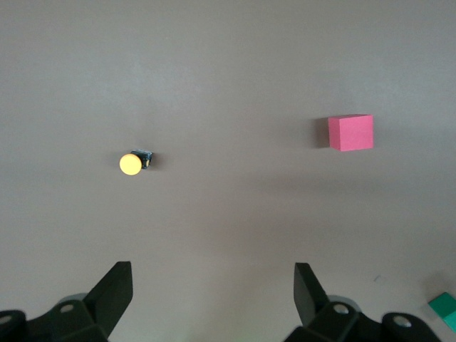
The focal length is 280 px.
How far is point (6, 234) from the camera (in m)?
0.62
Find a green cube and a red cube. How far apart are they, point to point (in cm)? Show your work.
Green cube: at (444, 304), depth ≈ 62.1 cm
Red cube: at (350, 131), depth ≈ 48.9 cm
Difference across the image ≈ 45.9 cm
Depth difference = 62.1 - 48.9 = 13.2 cm
Distance = sqrt(difference across the image^2 + depth difference^2) = sqrt(45.9^2 + 13.2^2) = 47.8 cm
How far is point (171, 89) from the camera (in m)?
0.53
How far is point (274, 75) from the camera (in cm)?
52.4
